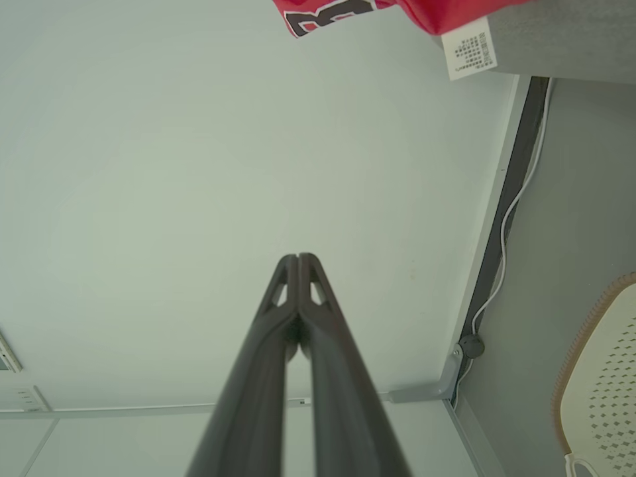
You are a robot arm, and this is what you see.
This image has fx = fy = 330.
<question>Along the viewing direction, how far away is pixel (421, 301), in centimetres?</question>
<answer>79.0</answer>
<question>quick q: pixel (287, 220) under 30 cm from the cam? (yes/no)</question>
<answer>no</answer>
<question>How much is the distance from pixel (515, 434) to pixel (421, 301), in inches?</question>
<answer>13.1</answer>
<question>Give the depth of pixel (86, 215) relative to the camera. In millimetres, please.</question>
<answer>581</answer>
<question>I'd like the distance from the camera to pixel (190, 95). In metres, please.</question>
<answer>0.511</answer>
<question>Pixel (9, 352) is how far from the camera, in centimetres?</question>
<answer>70.8</answer>
